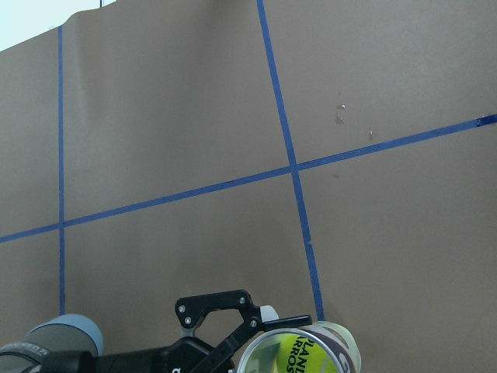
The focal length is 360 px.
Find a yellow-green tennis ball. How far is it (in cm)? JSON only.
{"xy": [300, 355], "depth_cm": 32.4}
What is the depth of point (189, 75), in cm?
59.6
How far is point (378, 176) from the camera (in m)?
0.474
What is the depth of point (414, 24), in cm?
50.7
